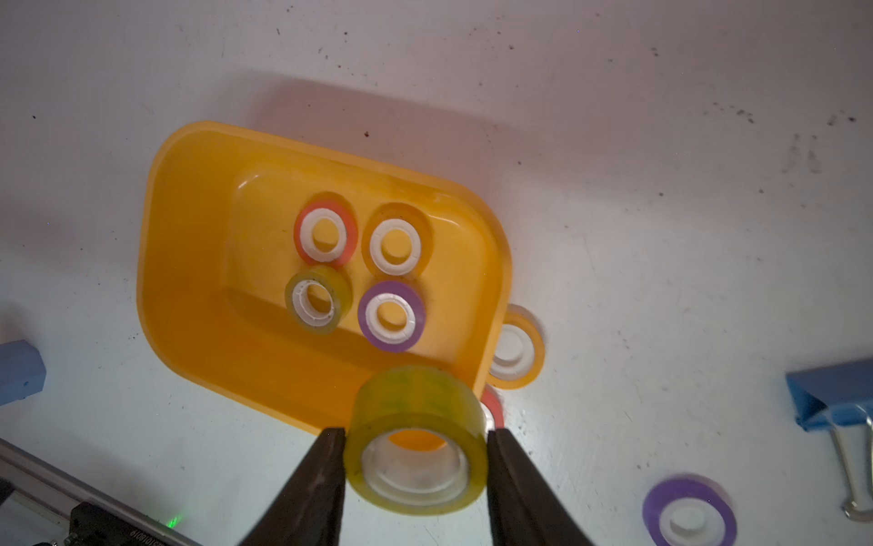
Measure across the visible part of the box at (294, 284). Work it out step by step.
True size ~ 26.6 cm
Edge pixels: (140, 245), (499, 336)
Apparent size = sqrt((499 - 140)**2 + (336 - 245)**2) = 370 px
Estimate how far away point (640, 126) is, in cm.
20.4
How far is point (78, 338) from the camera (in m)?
0.316
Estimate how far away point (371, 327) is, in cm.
24.6
